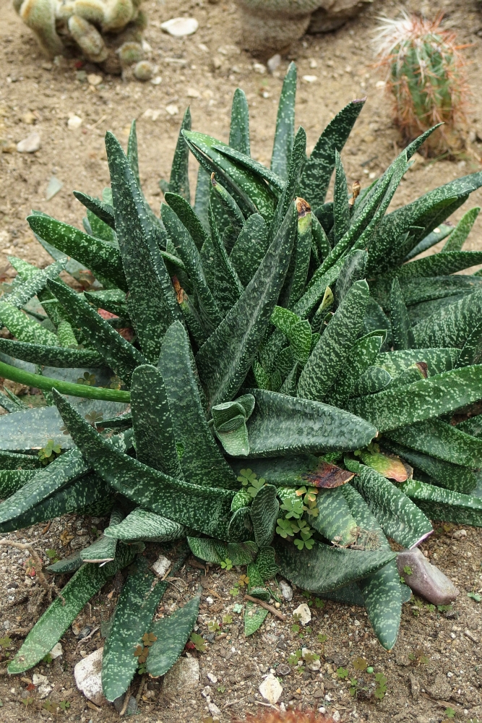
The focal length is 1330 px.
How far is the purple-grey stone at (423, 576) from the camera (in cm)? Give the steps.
Endpoints: (398, 553), (449, 603)
Actual size ≈ 5.7 cm
Size in pixels = √((449 − 398)² + (603 − 553)²) = 71 px
Distance = focal length × actual size ÷ size in pixels = 1330 × 5.7 ÷ 71 = 106.8 cm
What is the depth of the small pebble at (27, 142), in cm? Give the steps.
Endpoints: (17, 151), (39, 135)
Actual size ≈ 3.3 cm
Size in pixels = √((39 − 17)² + (151 − 135)²) = 27 px
Distance = focal length × actual size ÷ size in pixels = 1330 × 3.3 ÷ 27 = 162.6 cm
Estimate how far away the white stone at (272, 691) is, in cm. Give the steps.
Endpoints: (277, 677), (262, 697)
Actual size ≈ 1.9 cm
Size in pixels = √((277 − 262)² + (697 − 677)²) = 25 px
Distance = focal length × actual size ÷ size in pixels = 1330 × 1.9 ÷ 25 = 101.1 cm
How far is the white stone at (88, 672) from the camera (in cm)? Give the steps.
Endpoints: (98, 648), (100, 705)
Actual size ≈ 4.3 cm
Size in pixels = √((100 − 98)² + (705 − 648)²) = 57 px
Distance = focal length × actual size ÷ size in pixels = 1330 × 4.3 ÷ 57 = 100.3 cm
